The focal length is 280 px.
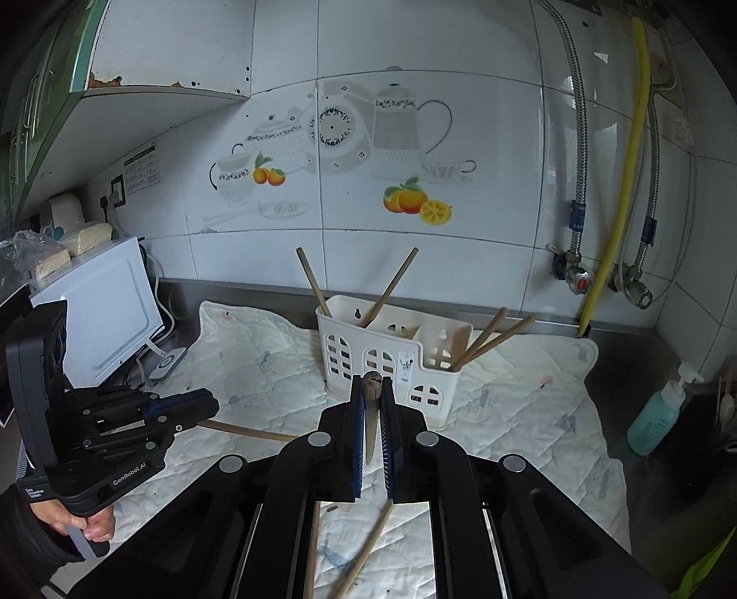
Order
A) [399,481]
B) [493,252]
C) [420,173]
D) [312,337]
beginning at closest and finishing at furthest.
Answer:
1. [399,481]
2. [420,173]
3. [493,252]
4. [312,337]

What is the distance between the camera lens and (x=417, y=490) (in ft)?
0.218

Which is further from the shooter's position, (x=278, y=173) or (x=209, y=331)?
(x=209, y=331)

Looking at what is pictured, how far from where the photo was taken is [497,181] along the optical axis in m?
0.335

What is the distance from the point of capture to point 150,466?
0.359ft

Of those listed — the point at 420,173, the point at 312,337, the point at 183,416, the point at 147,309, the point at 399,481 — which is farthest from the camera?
the point at 147,309

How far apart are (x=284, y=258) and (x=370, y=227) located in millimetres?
168

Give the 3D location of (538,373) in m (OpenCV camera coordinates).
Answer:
(0.292, 0.103, 0.414)

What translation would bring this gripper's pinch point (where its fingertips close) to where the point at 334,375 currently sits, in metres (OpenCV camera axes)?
(-0.049, 0.054, 0.274)

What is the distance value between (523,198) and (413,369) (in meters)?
0.282

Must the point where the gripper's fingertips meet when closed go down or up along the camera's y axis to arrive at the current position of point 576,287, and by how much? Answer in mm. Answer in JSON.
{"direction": "up", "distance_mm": 71}

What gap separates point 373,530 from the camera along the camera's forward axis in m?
0.238

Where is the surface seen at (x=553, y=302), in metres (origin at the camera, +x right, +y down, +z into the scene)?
(0.306, -0.018, 0.393)

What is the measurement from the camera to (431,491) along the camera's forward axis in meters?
0.066

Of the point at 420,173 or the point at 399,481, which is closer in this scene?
the point at 399,481

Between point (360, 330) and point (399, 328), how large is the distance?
0.072 m

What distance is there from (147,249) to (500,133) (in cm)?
81.7

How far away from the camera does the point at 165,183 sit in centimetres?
46.2

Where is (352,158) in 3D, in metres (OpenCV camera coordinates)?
(-0.022, -0.226, 0.371)

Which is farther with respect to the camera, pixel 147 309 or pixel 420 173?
pixel 147 309

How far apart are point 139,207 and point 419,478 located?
2.641ft

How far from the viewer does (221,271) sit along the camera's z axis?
536 mm

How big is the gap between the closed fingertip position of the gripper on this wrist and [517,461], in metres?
0.077

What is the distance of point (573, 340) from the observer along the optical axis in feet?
1.221

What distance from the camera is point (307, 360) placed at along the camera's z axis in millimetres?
498

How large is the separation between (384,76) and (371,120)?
75mm

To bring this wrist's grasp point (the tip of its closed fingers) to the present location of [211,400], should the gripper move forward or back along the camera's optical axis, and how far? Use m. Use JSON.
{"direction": "forward", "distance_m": 0.055}
